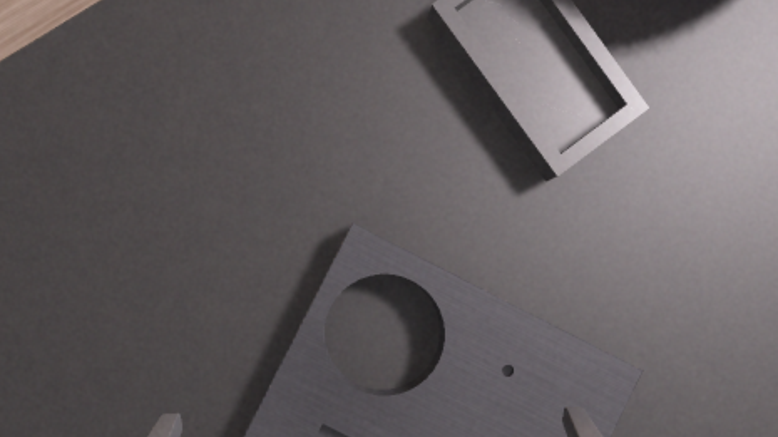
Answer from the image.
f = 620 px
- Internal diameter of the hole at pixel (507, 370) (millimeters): 5
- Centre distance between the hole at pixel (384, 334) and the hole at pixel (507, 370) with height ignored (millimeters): 53
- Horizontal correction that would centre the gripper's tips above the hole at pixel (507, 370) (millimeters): 63
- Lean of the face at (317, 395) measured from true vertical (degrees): 90
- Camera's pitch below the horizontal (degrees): 83
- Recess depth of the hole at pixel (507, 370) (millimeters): 3
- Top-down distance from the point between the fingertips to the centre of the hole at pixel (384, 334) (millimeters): 13
